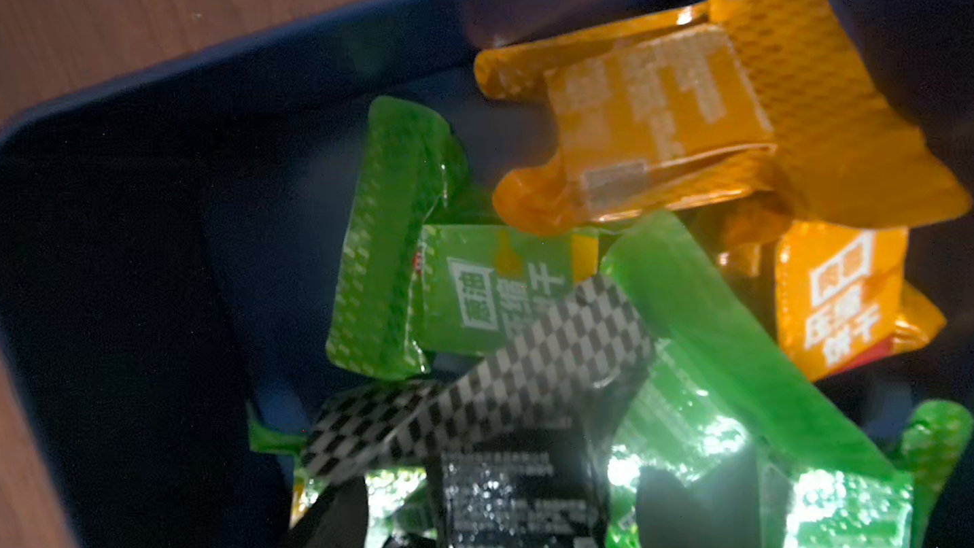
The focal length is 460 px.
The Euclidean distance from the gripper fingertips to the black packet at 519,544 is 0.014 metres.
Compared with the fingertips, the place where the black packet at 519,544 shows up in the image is lower.
